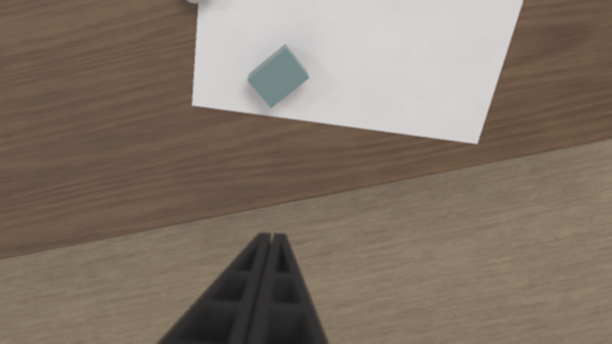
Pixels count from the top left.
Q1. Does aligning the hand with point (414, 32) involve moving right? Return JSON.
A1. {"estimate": true}

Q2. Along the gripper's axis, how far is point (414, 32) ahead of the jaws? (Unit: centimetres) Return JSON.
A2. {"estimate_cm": 31.3}

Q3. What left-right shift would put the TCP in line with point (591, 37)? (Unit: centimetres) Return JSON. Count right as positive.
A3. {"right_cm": 27.8}

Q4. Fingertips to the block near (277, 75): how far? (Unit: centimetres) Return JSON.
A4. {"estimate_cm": 27.9}

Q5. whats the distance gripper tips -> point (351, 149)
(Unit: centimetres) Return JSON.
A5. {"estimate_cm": 32.9}

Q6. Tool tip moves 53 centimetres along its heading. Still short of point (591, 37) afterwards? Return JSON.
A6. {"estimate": false}

